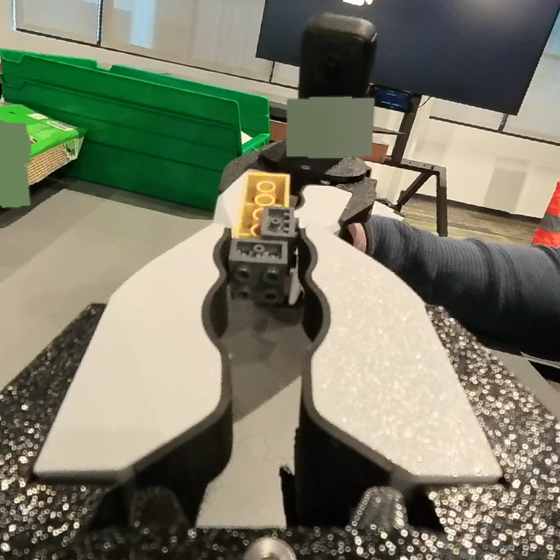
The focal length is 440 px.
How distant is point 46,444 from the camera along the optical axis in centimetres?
6.6

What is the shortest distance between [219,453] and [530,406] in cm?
5.2

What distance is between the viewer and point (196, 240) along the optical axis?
0.380 ft

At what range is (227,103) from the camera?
0.453 meters

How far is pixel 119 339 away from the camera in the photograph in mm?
85

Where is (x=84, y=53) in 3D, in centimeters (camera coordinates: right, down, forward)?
(-170.7, -198.2, 369.1)

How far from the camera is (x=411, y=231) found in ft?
1.129

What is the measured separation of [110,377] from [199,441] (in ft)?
0.067

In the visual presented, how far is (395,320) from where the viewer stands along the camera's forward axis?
9.2 centimetres

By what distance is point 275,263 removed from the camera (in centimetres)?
11.8

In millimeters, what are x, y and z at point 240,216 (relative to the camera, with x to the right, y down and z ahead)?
(-13, -20, 137)

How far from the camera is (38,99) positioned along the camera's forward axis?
0.479 meters

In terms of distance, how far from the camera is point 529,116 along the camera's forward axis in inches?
160.21

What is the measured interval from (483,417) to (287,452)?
0.156 meters

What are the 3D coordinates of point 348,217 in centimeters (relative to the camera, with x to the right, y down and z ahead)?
(3.6, -3.4, 23.6)
